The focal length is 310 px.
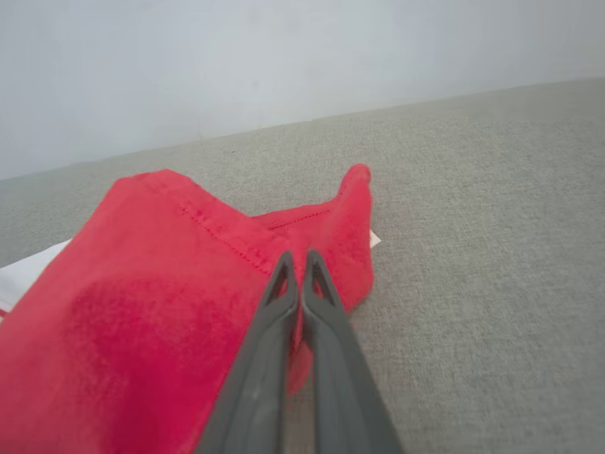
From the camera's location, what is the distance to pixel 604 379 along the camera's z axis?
0.108 metres

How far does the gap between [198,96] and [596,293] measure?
1.518 feet

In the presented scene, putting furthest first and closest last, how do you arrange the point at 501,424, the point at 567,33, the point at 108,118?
the point at 108,118 > the point at 567,33 > the point at 501,424

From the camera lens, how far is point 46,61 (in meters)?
0.403

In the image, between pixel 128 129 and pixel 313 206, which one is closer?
pixel 313 206

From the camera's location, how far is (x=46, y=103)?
1.460 feet

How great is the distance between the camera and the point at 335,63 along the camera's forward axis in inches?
15.65

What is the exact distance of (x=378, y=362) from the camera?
0.124m

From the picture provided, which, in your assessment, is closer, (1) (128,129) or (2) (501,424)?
(2) (501,424)

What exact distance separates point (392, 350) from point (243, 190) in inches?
5.51

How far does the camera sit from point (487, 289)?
0.138 m

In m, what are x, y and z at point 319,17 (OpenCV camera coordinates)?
(0.021, -0.249, 0.362)

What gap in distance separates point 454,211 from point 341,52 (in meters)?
0.305

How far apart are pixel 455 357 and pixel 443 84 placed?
0.401m

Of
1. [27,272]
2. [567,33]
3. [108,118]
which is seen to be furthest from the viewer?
[108,118]

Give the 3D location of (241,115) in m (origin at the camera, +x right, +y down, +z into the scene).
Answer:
(-0.089, -0.163, 0.453)

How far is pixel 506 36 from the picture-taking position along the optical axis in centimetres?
36.5

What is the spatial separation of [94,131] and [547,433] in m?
0.593

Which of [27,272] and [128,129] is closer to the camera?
[27,272]

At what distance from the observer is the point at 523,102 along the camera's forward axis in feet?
0.836

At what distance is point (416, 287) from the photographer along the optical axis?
5.67 inches

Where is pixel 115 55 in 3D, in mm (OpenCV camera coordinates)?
(-241, -222, 397)

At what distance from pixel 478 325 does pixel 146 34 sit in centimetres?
46.1
